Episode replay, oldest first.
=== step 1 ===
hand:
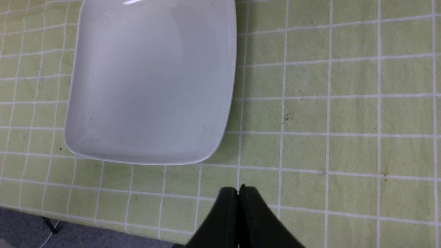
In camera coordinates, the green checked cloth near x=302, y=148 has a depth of 33.2 centimeters.
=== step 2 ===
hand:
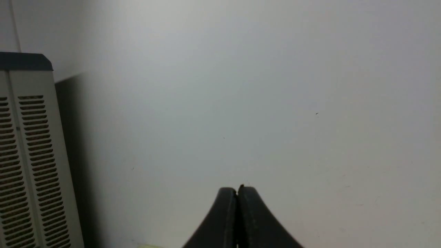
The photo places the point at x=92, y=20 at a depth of 53.4 centimeters.
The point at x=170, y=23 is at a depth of 44.6 centimeters.
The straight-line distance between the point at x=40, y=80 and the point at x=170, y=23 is 29.5 centimeters.
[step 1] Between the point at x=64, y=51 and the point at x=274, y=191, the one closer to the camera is the point at x=274, y=191.
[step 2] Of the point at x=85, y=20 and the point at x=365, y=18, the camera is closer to the point at x=365, y=18.
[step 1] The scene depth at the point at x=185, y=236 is 36.6 centimeters.
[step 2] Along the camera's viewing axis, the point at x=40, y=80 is 57.2 centimeters out.
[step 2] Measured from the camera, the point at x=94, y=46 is 54.7 centimeters away.
